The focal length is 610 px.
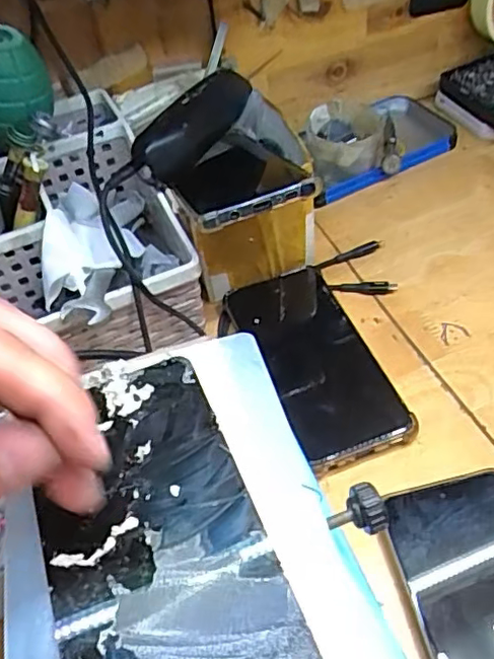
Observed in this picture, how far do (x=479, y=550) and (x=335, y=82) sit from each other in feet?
1.417

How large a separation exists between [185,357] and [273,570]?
101 millimetres

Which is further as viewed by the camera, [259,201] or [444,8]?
[444,8]

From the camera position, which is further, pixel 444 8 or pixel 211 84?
pixel 444 8

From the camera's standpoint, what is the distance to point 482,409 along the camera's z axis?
1.237 feet

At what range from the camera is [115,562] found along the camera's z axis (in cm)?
20.3

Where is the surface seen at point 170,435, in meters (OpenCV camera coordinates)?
(-0.029, 0.040, 0.233)

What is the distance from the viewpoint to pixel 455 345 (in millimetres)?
412

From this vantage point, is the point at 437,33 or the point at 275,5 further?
the point at 437,33

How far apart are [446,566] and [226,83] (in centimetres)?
36.2

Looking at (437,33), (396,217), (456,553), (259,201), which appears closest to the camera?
(456,553)

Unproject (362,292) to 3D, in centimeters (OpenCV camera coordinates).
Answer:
(8.7, -2.8, 45.6)

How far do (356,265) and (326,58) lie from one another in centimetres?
20.3

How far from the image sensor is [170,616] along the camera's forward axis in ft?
0.615

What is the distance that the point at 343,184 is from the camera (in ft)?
1.731

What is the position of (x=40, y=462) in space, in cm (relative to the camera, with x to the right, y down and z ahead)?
(-6.2, 4.0, 18.3)

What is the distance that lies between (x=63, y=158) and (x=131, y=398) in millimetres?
273

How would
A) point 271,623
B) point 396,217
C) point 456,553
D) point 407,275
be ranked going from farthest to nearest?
point 396,217, point 407,275, point 456,553, point 271,623

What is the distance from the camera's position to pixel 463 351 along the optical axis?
0.408 metres

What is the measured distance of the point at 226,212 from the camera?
35.9 centimetres

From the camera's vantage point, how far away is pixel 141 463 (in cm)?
22.7

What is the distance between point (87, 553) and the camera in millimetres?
205

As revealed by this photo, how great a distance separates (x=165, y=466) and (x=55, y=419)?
59 millimetres
